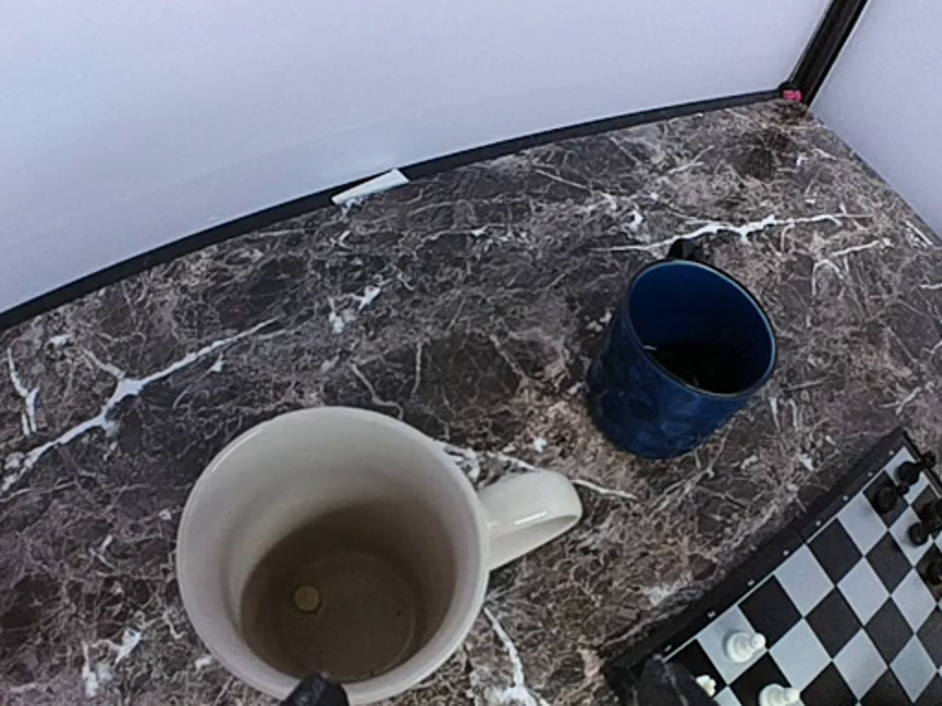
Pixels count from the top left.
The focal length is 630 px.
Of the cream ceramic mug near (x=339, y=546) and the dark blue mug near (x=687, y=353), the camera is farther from the dark blue mug.
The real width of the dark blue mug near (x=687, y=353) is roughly 80 mm.
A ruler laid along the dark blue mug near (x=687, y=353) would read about 113 mm.
